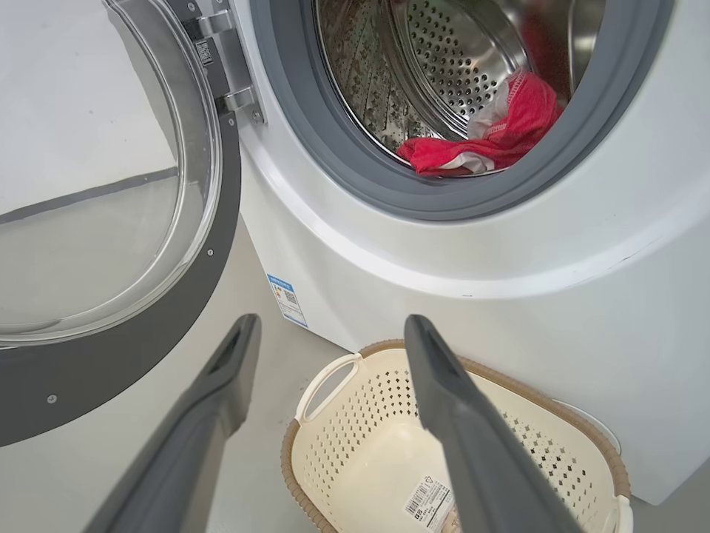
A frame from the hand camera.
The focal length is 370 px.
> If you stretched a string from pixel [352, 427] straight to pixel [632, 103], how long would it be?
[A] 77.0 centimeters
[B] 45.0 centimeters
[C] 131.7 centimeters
B
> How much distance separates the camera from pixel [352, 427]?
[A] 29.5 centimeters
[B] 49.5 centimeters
B
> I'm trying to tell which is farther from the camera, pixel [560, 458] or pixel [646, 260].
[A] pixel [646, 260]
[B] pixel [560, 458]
B
